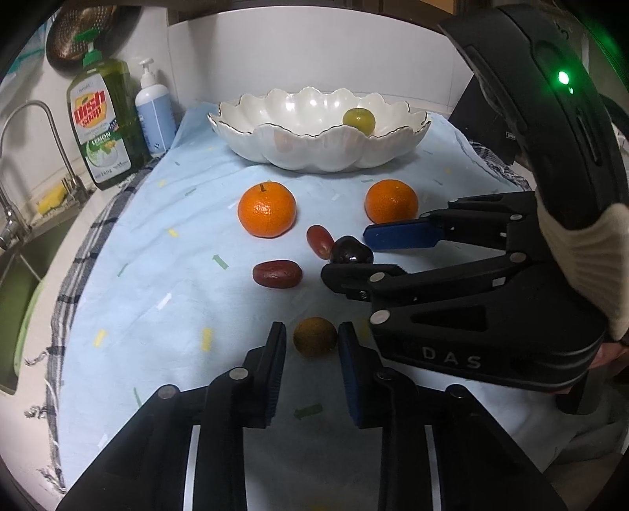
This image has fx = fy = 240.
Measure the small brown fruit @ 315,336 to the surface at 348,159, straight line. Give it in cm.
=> The segment joining the small brown fruit @ 315,336 and the surface at 348,159 has a length of 16.8 centimetres.
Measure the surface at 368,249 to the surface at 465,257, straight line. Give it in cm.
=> The segment joining the surface at 368,249 and the surface at 465,257 has a length of 9.3 centimetres.
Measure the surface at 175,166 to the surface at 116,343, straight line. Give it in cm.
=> The segment joining the surface at 175,166 and the surface at 116,343 has a length of 26.5 centimetres.
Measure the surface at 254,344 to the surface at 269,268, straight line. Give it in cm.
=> The segment joining the surface at 254,344 and the surface at 269,268 has a length of 4.9 centimetres.
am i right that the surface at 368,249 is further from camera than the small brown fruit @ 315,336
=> Yes
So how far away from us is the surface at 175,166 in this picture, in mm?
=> The distance from the camera to the surface at 175,166 is 286 millimetres.
